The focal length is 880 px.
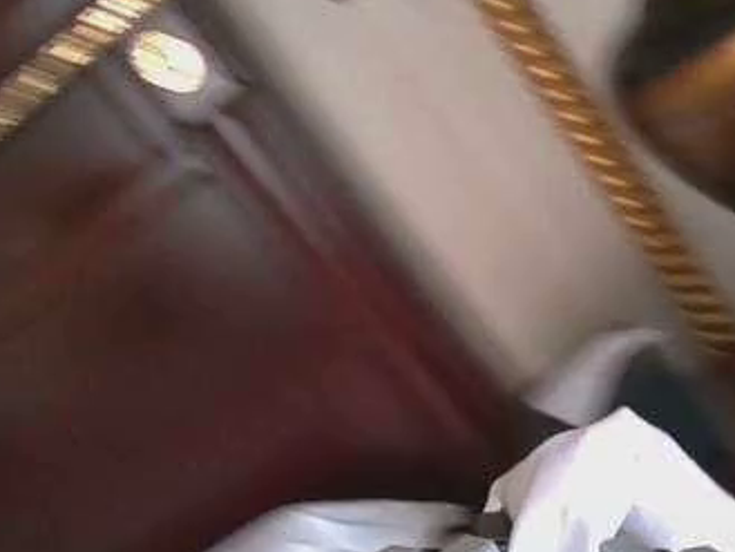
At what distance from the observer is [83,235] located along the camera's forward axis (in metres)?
0.806

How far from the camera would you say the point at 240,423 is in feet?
2.804

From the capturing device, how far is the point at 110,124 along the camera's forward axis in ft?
2.548

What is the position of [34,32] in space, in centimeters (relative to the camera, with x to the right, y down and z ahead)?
(-26.3, -19.4, 75.5)

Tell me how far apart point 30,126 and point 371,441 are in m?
0.407

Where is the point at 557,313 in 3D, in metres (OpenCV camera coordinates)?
(0.200, 0.040, 0.900)

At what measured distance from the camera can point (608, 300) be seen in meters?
0.890

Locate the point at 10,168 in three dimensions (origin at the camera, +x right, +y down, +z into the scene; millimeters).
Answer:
(-299, -90, 797)

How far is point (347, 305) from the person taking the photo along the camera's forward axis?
822 millimetres

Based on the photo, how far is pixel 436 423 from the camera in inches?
33.41

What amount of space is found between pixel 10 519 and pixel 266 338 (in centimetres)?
32.2

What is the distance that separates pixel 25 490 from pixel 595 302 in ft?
1.947

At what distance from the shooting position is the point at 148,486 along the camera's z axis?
877 mm

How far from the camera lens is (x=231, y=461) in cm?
86.5

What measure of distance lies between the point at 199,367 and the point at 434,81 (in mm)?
349

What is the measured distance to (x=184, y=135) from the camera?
779mm

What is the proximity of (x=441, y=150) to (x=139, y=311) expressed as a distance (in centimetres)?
32.1

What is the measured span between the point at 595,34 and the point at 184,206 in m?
0.403
